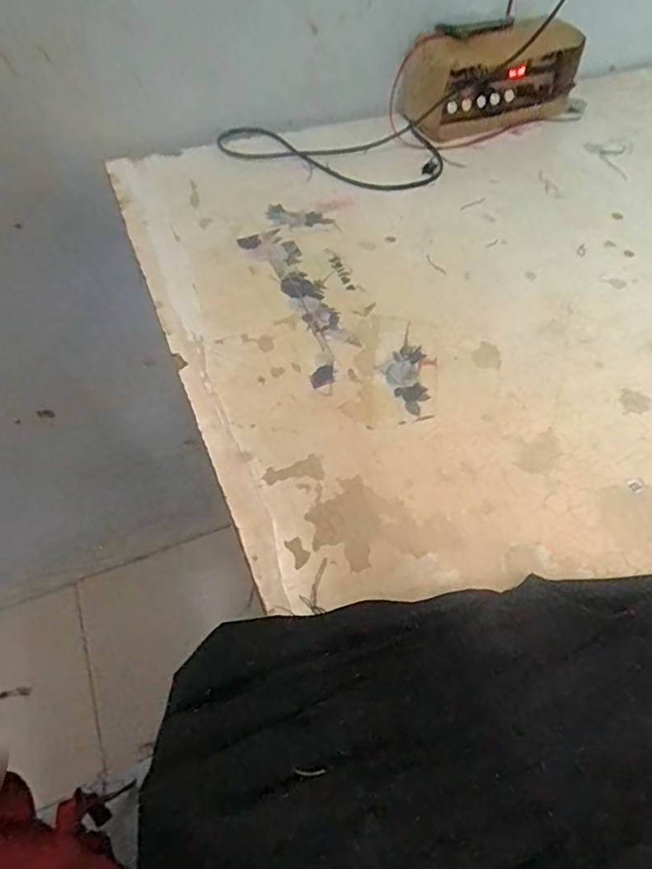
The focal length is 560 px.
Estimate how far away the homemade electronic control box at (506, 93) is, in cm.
59.5
